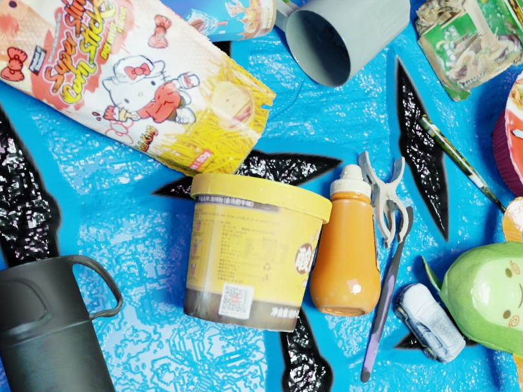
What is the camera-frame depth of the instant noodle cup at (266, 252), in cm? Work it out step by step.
Edges: (257, 178), (257, 328)
Real size across the view ≈ 12.6 cm
Apparent size = 328 - 178 = 150 px
Focal length ≈ 590 px
Distance = focal length × real size / apparent size = 590 × 12.6 / 150 = 49.6 cm
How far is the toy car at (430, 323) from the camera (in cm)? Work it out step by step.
Edges: (403, 288), (454, 359)
Real size across the view ≈ 9.0 cm
Apparent size = √((454 - 403)² + (359 - 288)²) = 87 px
Distance = focal length × real size / apparent size = 590 × 9.0 / 87 = 61.0 cm
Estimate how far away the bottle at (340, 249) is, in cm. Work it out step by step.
Edges: (345, 165), (344, 316)
Real size across the view ≈ 14.5 cm
Apparent size = √((345 - 344)² + (316 - 165)²) = 151 px
Distance = focal length × real size / apparent size = 590 × 14.5 / 151 = 56.7 cm
